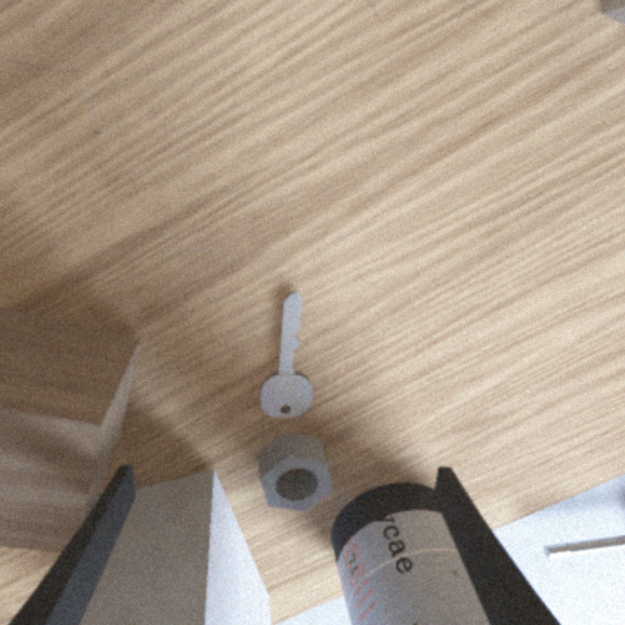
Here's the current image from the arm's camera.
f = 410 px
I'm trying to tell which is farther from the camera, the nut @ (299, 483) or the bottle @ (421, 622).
nut
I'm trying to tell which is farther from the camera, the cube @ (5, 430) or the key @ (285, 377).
key
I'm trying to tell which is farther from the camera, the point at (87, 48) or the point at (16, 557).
point at (16, 557)
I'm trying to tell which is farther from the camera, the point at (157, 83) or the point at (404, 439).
point at (404, 439)
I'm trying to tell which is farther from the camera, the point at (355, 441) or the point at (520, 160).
point at (355, 441)
